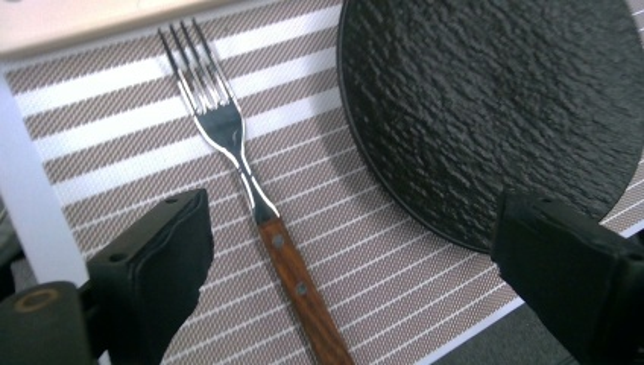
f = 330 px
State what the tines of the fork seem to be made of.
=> The fork's tines seem to be made of shiny metal, probably stainless steel.
So how far is the wooden handle at (x=295, y=283) from point (x=201, y=58)?
=> 5.0 inches
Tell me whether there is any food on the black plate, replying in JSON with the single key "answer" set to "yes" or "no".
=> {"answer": "no"}
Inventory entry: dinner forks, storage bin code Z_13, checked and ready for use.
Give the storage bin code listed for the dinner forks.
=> The storage bin code listed for the dinner forks is Z_13.
Which of point (x=181, y=288) and the wooden handle at (x=295, y=283) is the camera farther from?
=> the wooden handle at (x=295, y=283)
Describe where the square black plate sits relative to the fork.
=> The black plate is round, not square, and it sits to the right of the fork.
